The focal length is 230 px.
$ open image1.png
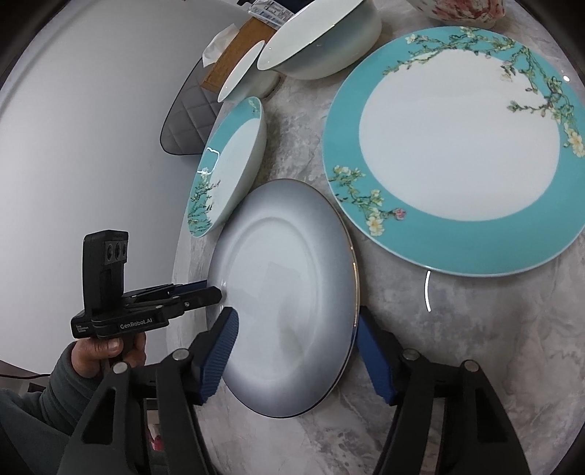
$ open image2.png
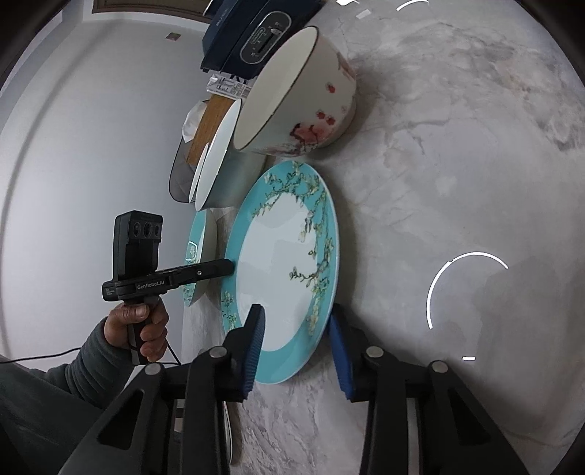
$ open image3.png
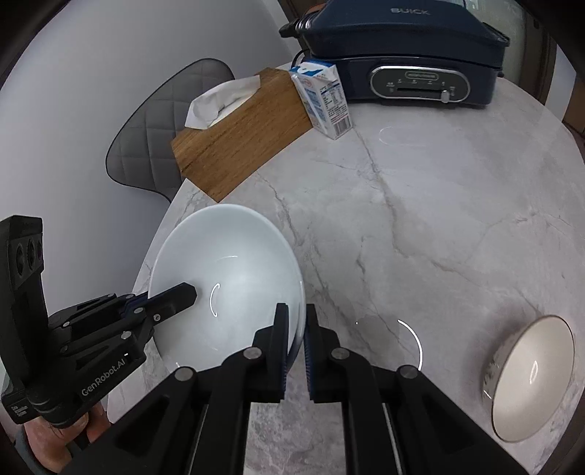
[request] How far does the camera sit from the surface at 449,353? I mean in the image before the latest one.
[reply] 68 mm.
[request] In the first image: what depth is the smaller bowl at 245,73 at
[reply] 206 mm.
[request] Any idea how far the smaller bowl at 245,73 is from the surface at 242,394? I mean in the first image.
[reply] 350 mm.
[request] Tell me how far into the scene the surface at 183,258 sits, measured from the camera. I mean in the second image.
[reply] 963 mm.
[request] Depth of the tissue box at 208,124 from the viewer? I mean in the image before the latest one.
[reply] 463 mm.
